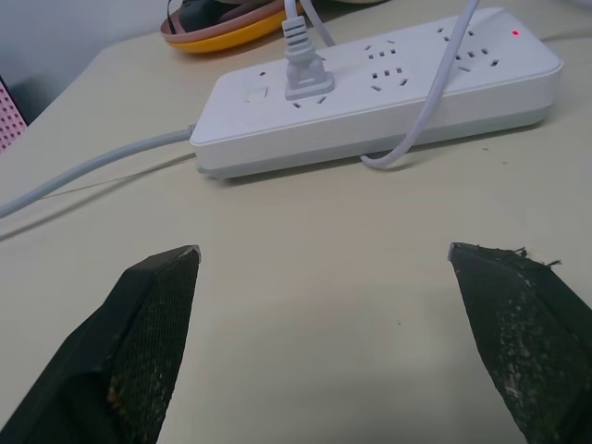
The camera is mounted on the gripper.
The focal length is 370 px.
As seen in the photo, which lies farther from the camera: point (355, 113) or point (521, 349)?
Answer: point (355, 113)
Estimate how far from the lens point (442, 35) is. [mm]
Answer: 212 mm
How far into the scene is point (475, 137), counting from the camera in mm?
Answer: 186 mm
